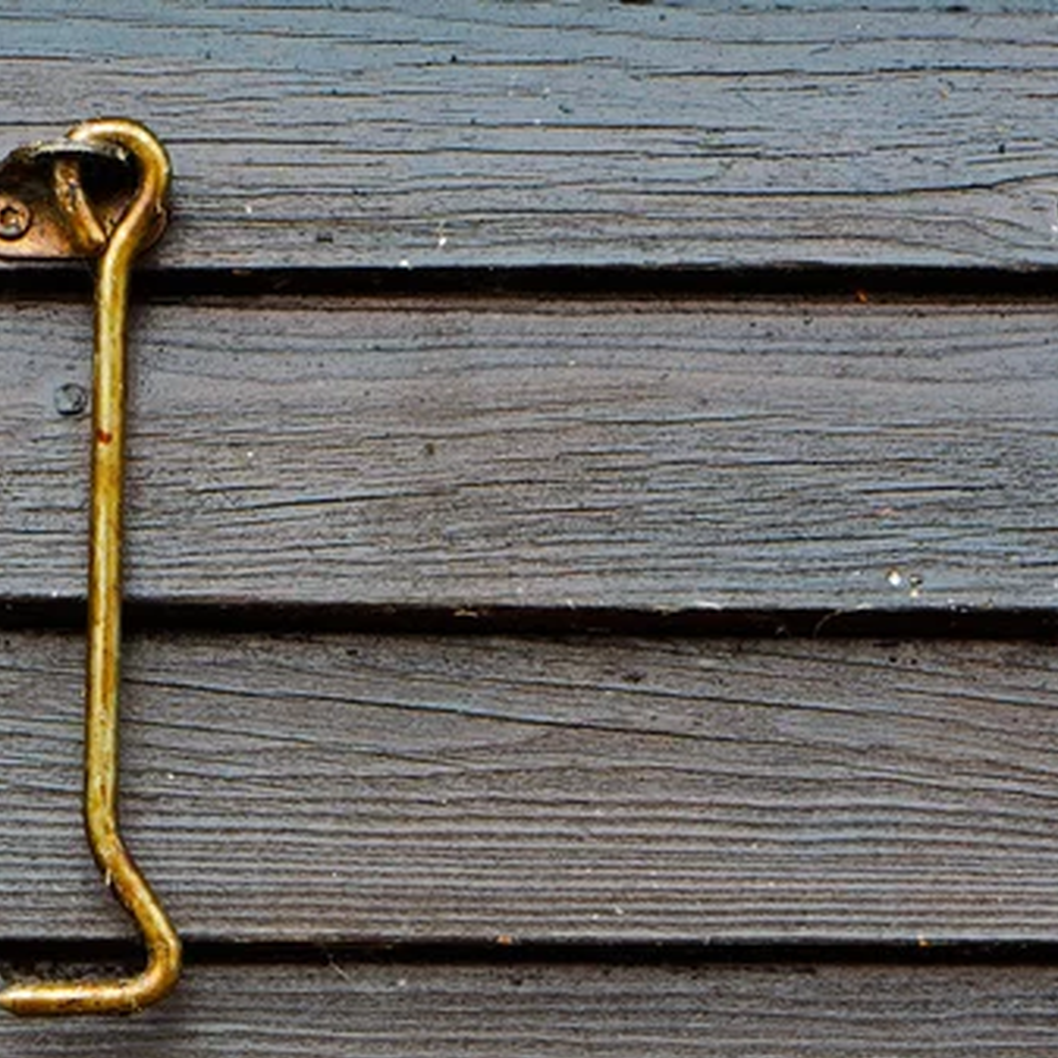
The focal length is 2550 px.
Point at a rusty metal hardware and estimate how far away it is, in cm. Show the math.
Location: (111, 240)
Opposite edges: (80, 127), (117, 1012)
Size in the image = sqrt((117 - 80)^2 + (1012 - 127)^2) = 886 px
Physical size: about 19.4 cm
Depth = focal length * physical size / size in the image = 2550 * 19.4 / 886 = 55.8 cm
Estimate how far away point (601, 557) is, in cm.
56.8
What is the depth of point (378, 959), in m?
0.577
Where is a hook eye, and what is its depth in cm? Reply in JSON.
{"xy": [54, 199], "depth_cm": 56.2}
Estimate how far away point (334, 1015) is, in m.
0.577
